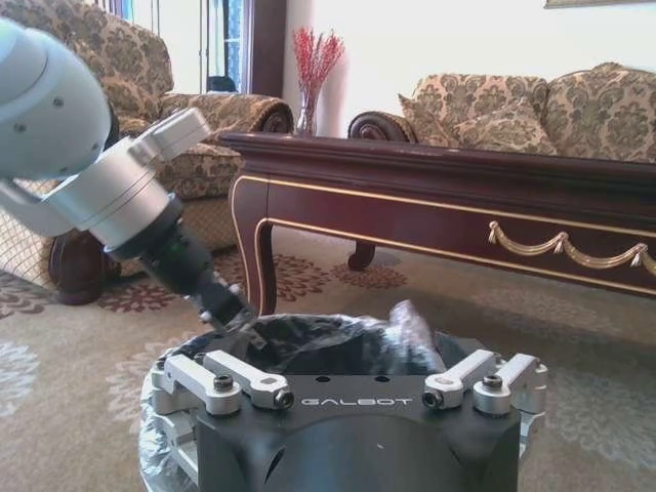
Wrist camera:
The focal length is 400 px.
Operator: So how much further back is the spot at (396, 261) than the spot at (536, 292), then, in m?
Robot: ~0.27 meters
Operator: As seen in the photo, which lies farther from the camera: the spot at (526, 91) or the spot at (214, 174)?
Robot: the spot at (526, 91)
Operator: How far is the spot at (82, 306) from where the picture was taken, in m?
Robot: ~1.13 meters
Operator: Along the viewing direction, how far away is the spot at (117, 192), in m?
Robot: ~0.27 meters
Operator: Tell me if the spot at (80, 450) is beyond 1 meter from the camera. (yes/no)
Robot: no
